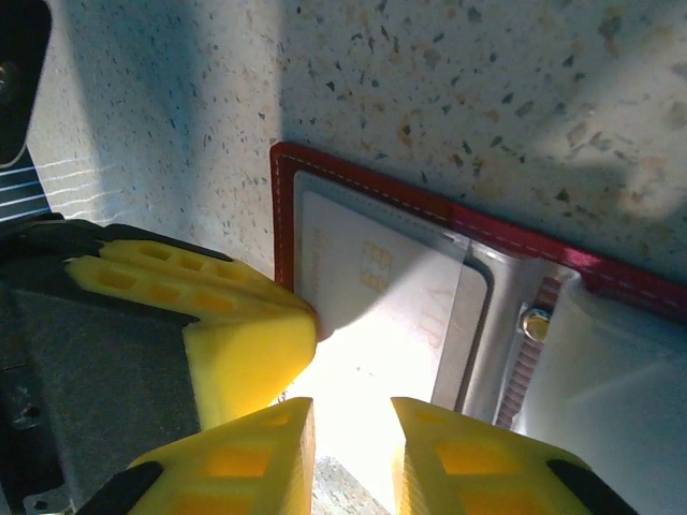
In the gripper's forward direction, the gap from the tips to the pale card located at <376, 291> measures 2.0 centimetres.
In the gripper's forward direction, the gap from the tips to the holder located at <365, 182> measures 2.7 centimetres.
Pointing the fingers straight at the pale card located at <376, 291> calls for a shift of 0.6 centimetres to the right and 2.1 centimetres up.
In the plane normal to the approach direction, the tool must move to align with the holder located at <365, 182> by 0.3 centimetres to the right and 4.6 centimetres up.
